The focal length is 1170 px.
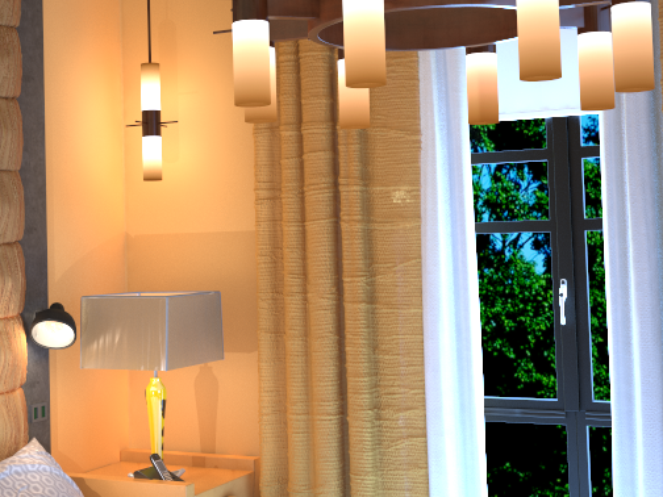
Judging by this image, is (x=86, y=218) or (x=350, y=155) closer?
(x=350, y=155)

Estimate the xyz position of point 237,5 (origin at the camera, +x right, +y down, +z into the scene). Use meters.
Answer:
(-0.22, -0.58, 2.74)

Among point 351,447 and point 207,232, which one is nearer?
point 351,447

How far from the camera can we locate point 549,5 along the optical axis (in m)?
2.47

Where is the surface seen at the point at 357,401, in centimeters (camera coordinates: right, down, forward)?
(10, 62, 483)

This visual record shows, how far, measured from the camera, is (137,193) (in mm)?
5476

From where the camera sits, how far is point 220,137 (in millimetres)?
5304

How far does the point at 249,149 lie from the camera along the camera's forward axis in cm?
525

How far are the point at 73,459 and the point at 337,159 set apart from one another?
68.6 inches

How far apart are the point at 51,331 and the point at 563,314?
2.09m

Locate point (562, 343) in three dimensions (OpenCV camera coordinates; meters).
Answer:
(0.94, 0.39, 4.97)

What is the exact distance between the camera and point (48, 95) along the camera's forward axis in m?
4.94

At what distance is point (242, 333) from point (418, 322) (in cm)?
88

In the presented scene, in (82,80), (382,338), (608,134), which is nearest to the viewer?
(608,134)

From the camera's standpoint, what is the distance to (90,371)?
520 cm

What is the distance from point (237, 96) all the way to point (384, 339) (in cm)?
229

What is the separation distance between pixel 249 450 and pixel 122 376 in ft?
2.32

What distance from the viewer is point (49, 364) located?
4.83m

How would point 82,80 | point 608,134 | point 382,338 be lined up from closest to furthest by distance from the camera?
point 608,134 → point 382,338 → point 82,80

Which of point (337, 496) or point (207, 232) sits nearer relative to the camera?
point (337, 496)

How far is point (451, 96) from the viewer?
189 inches

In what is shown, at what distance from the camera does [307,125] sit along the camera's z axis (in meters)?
4.89

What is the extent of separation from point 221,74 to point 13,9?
1.08 metres
